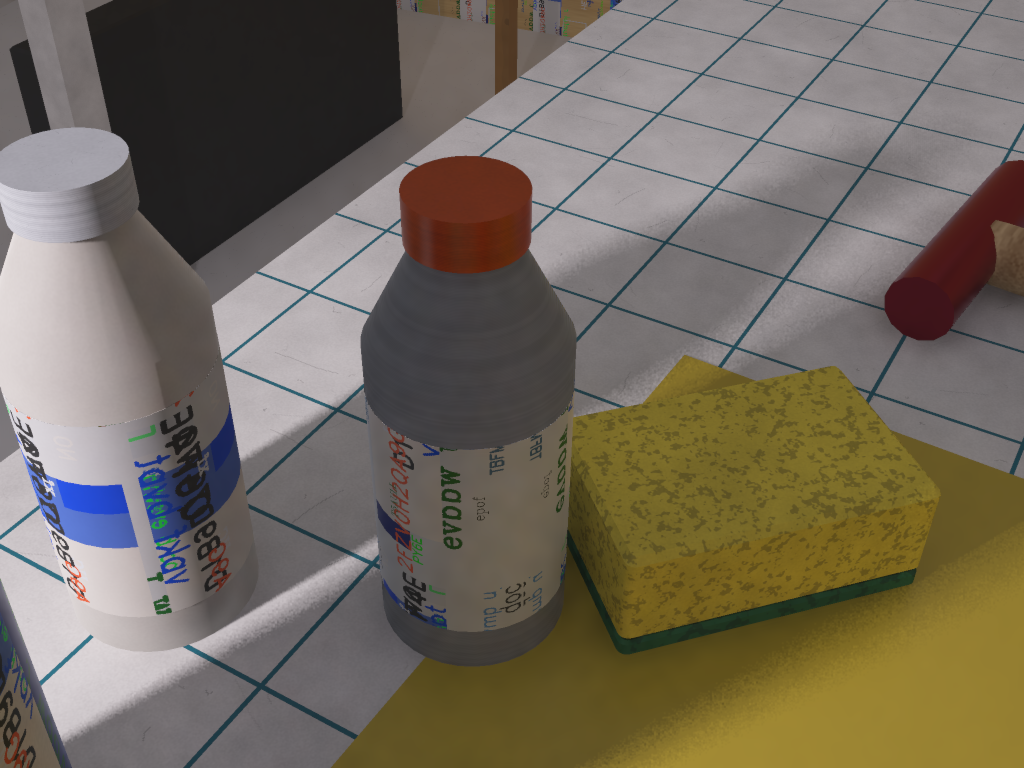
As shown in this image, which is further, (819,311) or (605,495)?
(819,311)

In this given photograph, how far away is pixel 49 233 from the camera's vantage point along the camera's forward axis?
0.896 feet

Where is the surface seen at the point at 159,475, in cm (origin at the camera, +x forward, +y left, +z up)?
(30.8, 8.8, -2.3)

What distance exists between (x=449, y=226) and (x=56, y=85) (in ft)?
4.74

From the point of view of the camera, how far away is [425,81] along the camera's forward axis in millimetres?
2658

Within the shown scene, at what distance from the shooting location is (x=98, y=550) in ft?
1.05

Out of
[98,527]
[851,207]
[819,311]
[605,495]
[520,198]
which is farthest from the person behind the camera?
[851,207]

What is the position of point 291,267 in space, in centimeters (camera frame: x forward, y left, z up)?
(49.7, 8.9, 4.7)

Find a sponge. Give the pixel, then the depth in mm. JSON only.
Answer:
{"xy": [741, 507], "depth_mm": 336}

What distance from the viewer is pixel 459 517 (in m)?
0.30

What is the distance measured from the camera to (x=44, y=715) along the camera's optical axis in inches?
9.43

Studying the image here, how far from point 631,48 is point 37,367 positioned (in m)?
0.45

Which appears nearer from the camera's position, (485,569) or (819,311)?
(485,569)

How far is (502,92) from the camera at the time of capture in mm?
621

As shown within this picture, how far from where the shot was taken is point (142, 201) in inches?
76.35

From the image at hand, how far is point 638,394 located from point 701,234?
4.41 inches

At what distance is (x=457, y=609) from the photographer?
32.7 cm

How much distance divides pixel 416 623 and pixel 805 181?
0.31 meters
